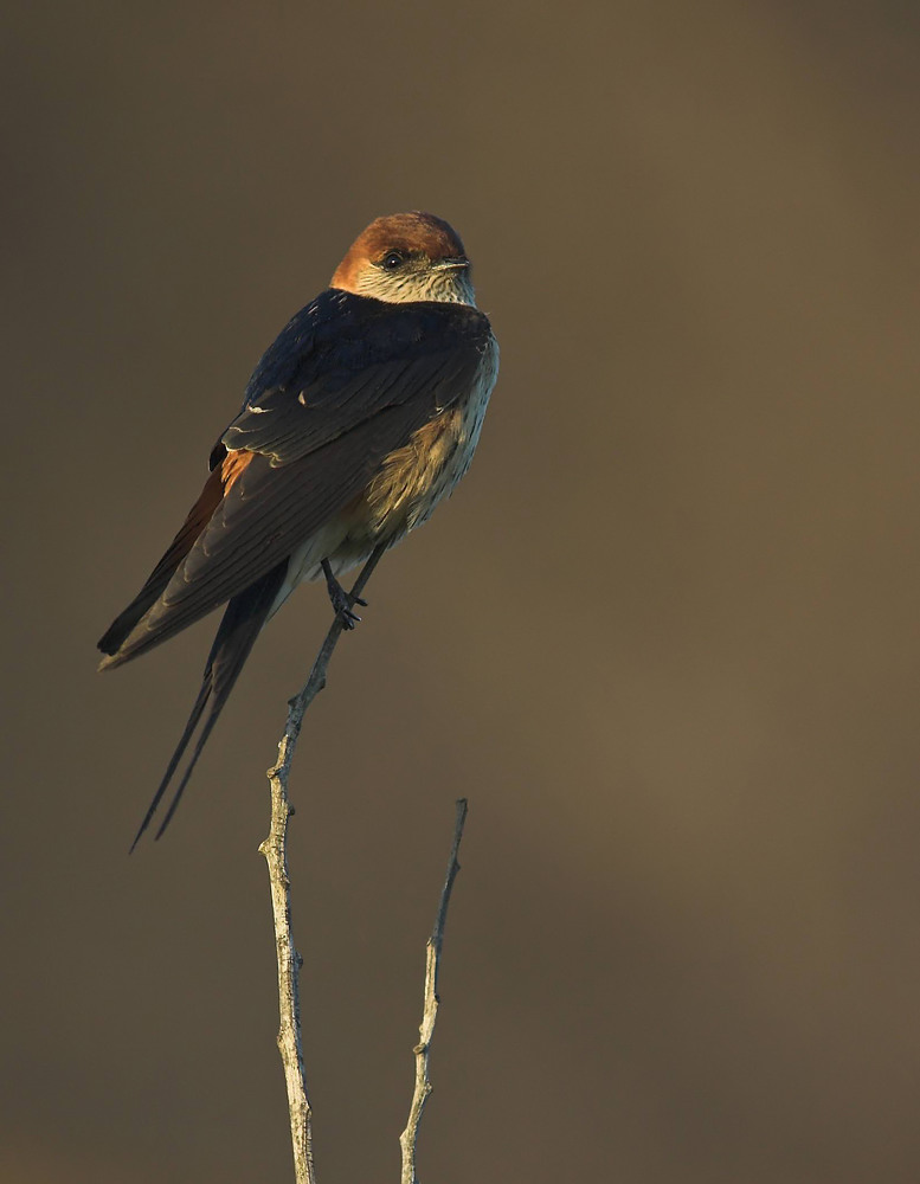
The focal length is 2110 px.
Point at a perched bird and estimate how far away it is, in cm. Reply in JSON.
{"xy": [326, 454], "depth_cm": 48.0}
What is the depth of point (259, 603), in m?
0.466
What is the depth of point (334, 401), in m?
0.486
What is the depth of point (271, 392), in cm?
48.6
